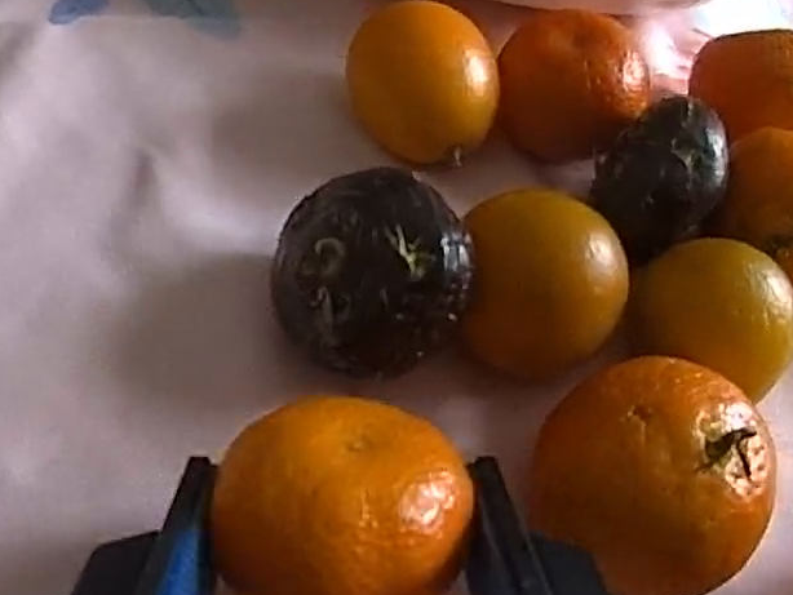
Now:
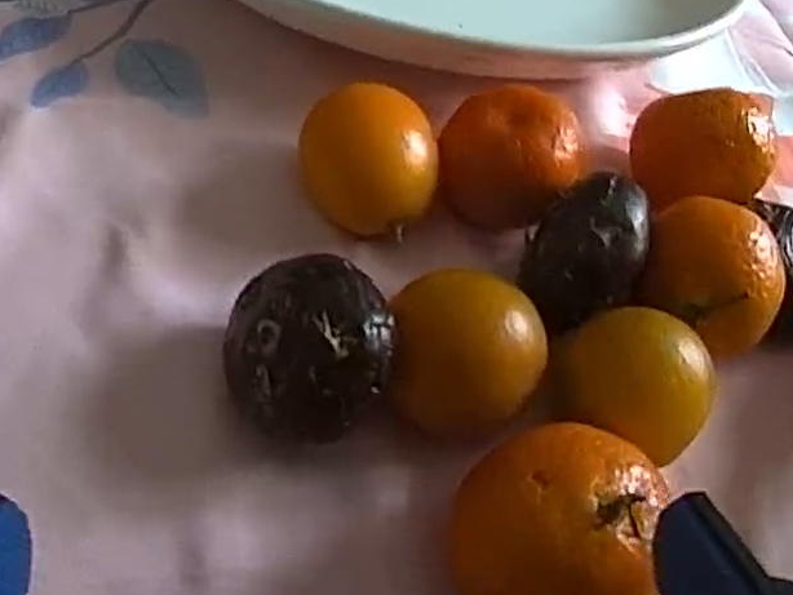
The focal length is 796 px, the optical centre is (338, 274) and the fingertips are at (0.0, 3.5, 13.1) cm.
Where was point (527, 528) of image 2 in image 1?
[628, 469]
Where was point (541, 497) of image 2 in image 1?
[644, 434]
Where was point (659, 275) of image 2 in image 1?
[737, 207]
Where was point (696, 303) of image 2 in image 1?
[780, 234]
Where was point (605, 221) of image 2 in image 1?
[686, 144]
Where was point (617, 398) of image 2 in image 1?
[705, 331]
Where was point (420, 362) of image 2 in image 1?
[492, 289]
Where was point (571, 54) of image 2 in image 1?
out of view
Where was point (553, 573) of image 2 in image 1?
[659, 520]
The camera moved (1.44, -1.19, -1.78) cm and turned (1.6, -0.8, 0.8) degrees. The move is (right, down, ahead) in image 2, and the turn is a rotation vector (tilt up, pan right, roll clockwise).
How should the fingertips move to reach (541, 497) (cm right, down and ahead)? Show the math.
In image 1: (644, 434)
Lens distortion: large, but it mostly cancels out here
With the camera's turn undone = (644, 434) rotated by (-1.6, 0.8, -0.8) degrees = (661, 454)
Disparity in x = 661 - 541 = 120 px
Pixels from centre = 661 - 338 = 323 px
Depth = (focal length · move right - pixels from centre · move ahead) / disparity = (796 · 1.44 - 323 · (-1.78)) / 120 = (1146.24 - (-574.94)) / 120 = 1721.18 / 120 = 14.3 cm
Right of the camera ≈ 3.9 cm
Down from the camera ≈ 4.2 cm
Offset = (right, down, depth) - fingertips = (3.9, 4.2, 14.3) - (0.0, 3.5, 13.1) = (3.9, 0.7, 1.2) cm
Between the fingers? maybe
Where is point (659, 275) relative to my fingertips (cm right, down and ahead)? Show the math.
In image 1: (737, 207)
Lens distortion: too large to triangulate
Depth by eye ≈ 17.6 cm
Right of the camera ≈ 7.5 cm
Down from the camera ≈ 0.0 cm
Offset = (right, down, depth) - fingertips = (7.5, 0.0, 17.6) - (0.0, 3.5, 13.1) = (7.5, -3.5, 4.5) cm
Between the fingers? no
